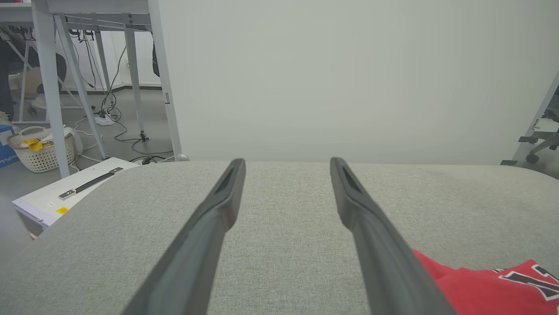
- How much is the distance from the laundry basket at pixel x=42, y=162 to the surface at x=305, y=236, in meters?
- About 1.251 m.
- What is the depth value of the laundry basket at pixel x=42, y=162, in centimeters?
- About 89.2 cm.
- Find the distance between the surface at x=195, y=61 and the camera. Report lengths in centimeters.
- About 56.4 cm.
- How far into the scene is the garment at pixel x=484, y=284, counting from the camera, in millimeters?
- About 167 mm.
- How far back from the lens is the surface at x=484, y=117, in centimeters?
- About 60.3 cm.
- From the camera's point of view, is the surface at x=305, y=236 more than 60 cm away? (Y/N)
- N.
